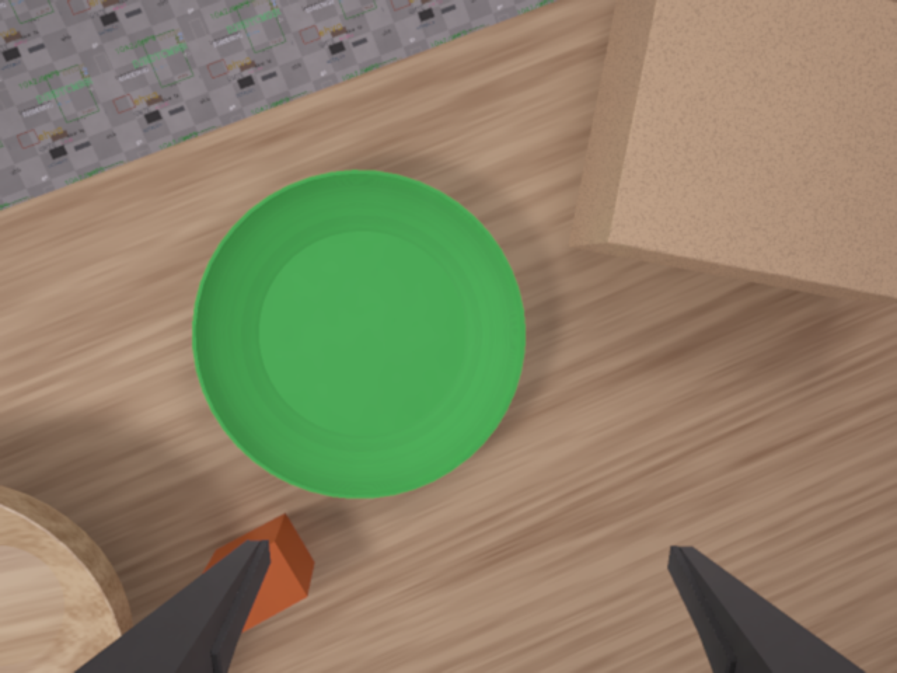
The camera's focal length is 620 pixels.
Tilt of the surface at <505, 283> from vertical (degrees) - 47 deg
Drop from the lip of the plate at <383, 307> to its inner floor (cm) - 2.2cm
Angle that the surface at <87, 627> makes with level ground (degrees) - 28 deg
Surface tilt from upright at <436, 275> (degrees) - 89 deg
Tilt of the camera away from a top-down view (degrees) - 9 deg
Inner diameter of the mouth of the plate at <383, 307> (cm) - 20.2cm
